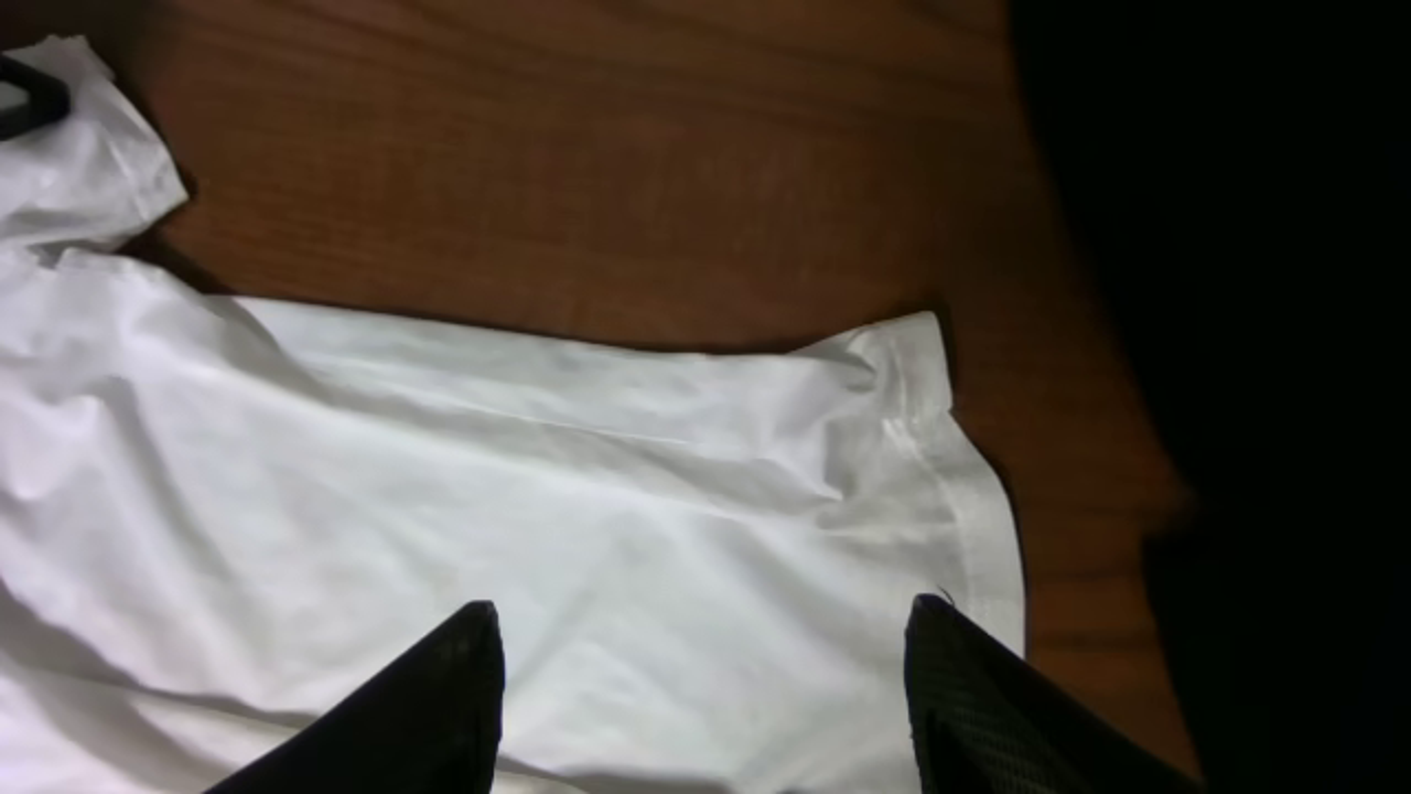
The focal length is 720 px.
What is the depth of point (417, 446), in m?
0.30
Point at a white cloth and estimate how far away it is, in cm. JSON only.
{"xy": [300, 473], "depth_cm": 30.4}
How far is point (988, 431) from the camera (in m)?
0.27
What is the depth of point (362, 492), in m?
0.30
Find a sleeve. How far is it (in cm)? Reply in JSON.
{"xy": [91, 184], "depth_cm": 31.6}
